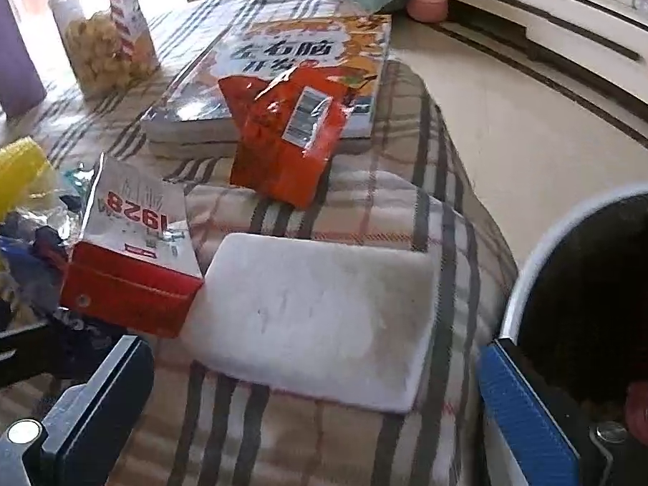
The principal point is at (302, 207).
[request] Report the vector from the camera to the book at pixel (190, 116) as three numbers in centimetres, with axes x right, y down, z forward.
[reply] (-8.1, -6.8, 27.9)
